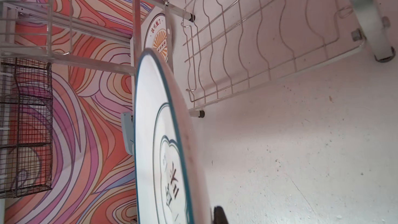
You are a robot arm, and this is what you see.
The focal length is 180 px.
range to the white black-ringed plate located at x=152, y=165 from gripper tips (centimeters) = 11.3
